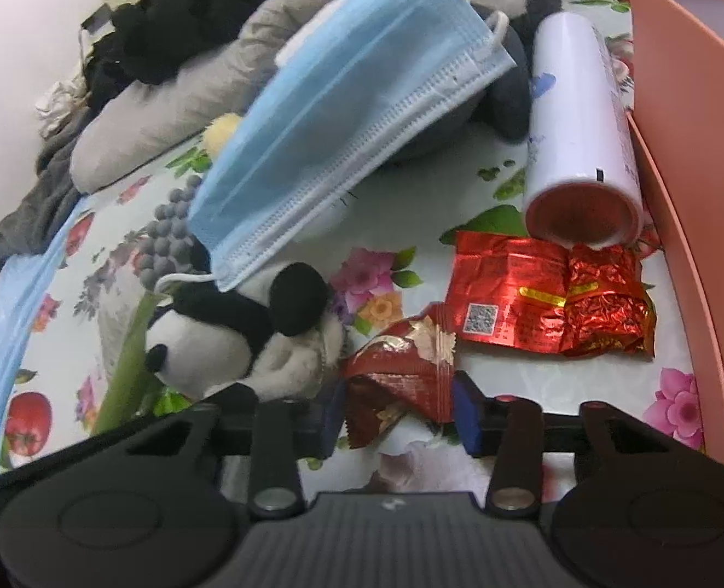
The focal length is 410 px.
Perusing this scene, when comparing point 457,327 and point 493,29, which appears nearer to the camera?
point 493,29

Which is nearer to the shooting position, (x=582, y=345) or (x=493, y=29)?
(x=493, y=29)

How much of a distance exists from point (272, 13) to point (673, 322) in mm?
459

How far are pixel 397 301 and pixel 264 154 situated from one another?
10.0 cm

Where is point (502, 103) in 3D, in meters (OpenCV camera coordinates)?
(0.088, -0.123, 0.229)

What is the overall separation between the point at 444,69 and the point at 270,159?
87 mm

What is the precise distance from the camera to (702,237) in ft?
0.38

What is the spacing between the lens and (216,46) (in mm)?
458

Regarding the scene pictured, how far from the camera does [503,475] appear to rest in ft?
0.22

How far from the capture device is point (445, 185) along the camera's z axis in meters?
0.24

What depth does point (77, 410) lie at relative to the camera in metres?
0.28

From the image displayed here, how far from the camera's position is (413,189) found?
0.25m

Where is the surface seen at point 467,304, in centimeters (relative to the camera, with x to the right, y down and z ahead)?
(4.9, 0.5, 18.5)

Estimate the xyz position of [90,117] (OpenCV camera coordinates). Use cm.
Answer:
(-62.0, -38.7, 69.9)

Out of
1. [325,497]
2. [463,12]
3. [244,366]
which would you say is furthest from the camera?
[244,366]

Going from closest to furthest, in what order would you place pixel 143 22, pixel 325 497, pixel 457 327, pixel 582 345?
1. pixel 325 497
2. pixel 582 345
3. pixel 457 327
4. pixel 143 22

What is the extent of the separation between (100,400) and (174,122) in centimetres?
34.2

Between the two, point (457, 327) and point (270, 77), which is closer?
point (457, 327)

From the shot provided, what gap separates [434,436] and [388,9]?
179 millimetres

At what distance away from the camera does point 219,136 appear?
24.8cm

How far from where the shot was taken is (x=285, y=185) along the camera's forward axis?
0.18 meters

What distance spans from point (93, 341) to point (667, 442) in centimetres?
39.9

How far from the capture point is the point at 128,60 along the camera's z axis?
43.4cm
